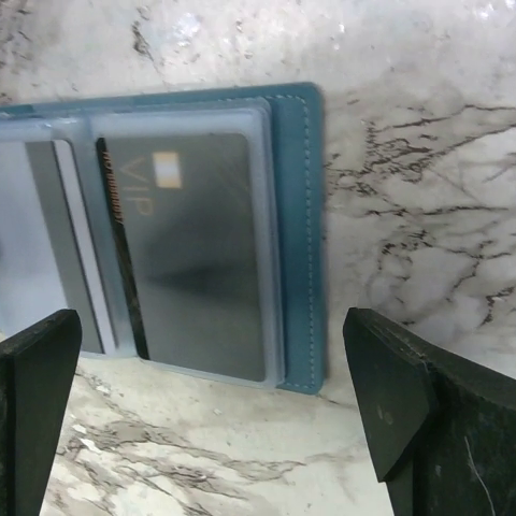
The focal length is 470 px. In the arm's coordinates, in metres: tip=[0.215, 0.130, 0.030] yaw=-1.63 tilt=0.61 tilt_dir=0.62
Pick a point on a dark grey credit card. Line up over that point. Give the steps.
Dark grey credit card: at (200, 247)
Going straight down, the gripper lands at: (225, 304)
Offset right in the image ≈ -0.008 m
Offset up in the image ≈ 0.020 m
Image right, in the arm's axes = (cos(yaw), sin(yaw)) = (cos(-1.63), sin(-1.63)) = (-0.059, -0.998)
Image up, in the arm's axes = (-sin(yaw), cos(yaw)) = (0.998, -0.059)
Move = offset right * image right + offset up * image up = -0.008 * (-0.059, -0.998) + 0.020 * (0.998, -0.059) = (0.020, 0.007) m
Target = tip + move = (0.215, 0.130) + (0.020, 0.007) = (0.235, 0.137) m
Distance to move = sqrt(0.020^2 + 0.007^2) = 0.021 m
Lined up before moving (within 0.02 m)? 0.021 >= 0.02, so no
